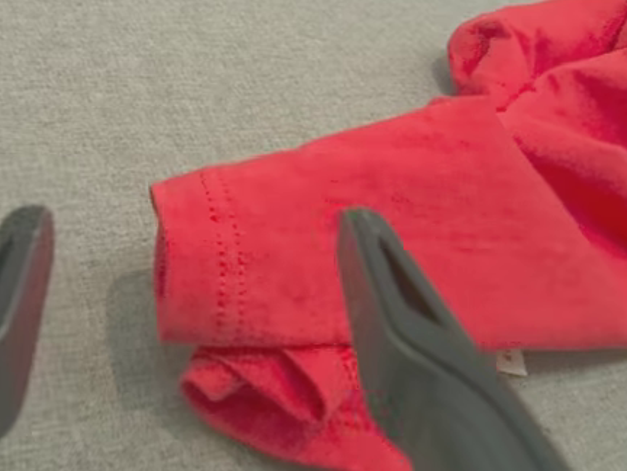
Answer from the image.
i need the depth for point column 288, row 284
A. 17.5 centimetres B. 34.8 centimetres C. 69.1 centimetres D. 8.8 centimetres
A. 17.5 centimetres
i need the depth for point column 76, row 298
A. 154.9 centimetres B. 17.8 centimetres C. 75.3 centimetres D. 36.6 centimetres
B. 17.8 centimetres
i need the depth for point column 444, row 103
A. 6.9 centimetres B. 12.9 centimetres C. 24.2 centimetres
C. 24.2 centimetres
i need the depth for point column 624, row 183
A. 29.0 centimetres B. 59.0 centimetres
A. 29.0 centimetres
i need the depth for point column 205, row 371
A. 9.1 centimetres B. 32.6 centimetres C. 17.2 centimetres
C. 17.2 centimetres
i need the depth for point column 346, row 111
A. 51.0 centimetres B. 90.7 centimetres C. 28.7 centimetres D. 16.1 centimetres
C. 28.7 centimetres
